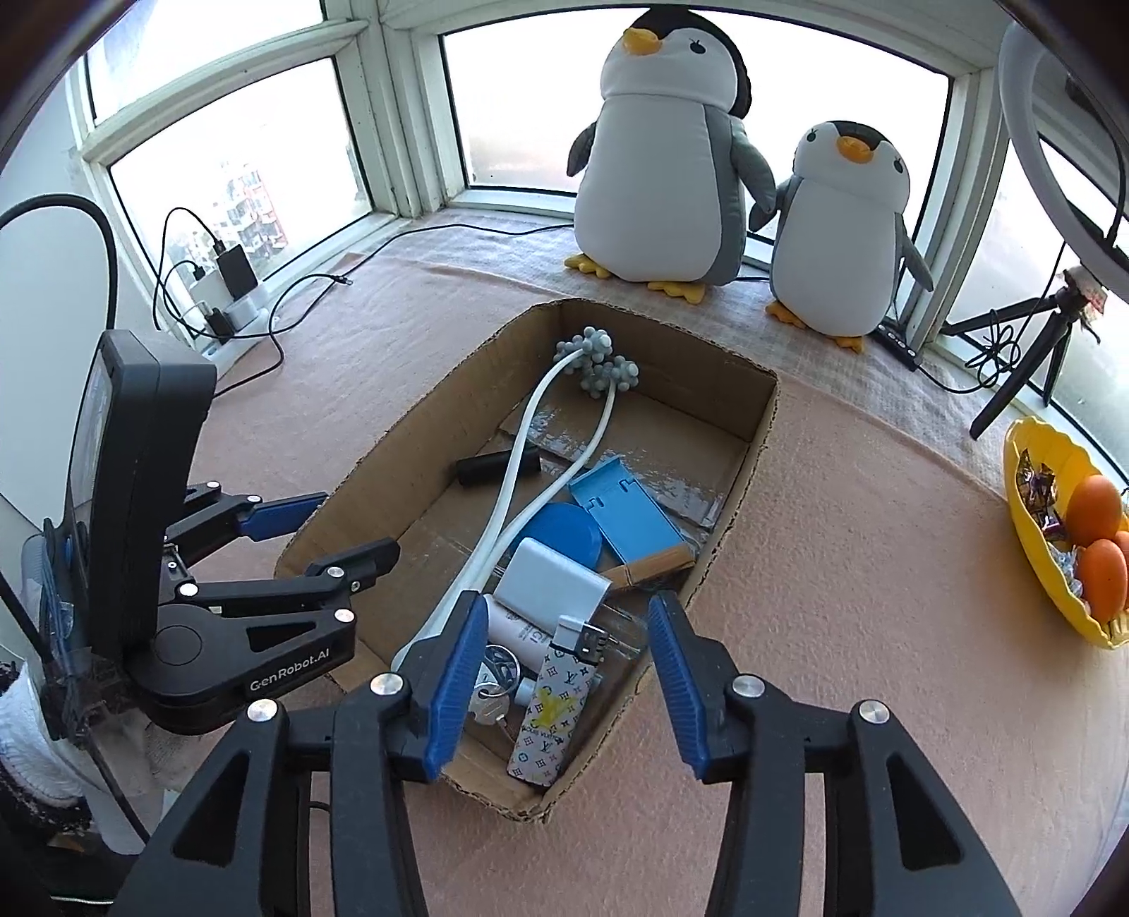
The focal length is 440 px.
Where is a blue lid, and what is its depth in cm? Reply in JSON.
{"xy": [560, 530], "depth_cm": 23.2}
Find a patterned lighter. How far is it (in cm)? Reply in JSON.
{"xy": [557, 697], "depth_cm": 17.3}
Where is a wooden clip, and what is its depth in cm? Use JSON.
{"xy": [650, 568], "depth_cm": 21.1}
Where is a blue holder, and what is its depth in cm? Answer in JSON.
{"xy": [627, 518], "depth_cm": 23.9}
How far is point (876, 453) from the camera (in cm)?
26.7
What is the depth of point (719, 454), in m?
0.27
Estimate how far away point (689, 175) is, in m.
0.29
